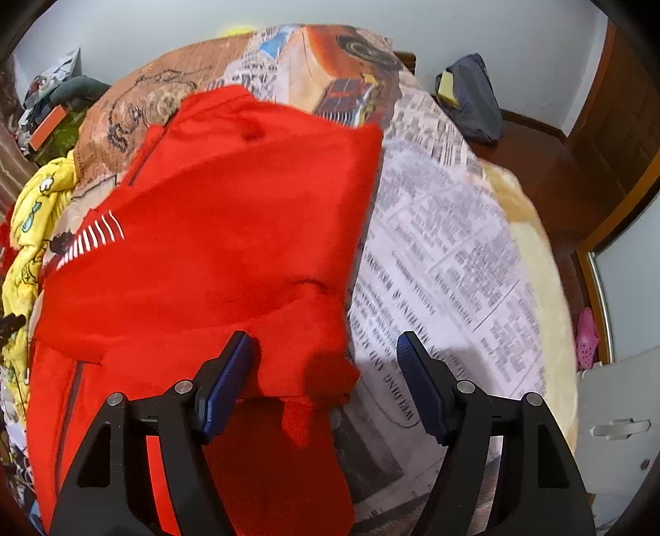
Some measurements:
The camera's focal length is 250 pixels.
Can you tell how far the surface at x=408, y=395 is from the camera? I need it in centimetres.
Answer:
11.6
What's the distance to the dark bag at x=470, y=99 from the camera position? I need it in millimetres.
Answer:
831
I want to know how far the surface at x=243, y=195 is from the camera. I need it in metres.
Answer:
0.162
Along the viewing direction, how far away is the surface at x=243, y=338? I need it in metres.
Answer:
0.102
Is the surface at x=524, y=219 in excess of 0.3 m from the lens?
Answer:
no
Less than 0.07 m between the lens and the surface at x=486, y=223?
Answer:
no
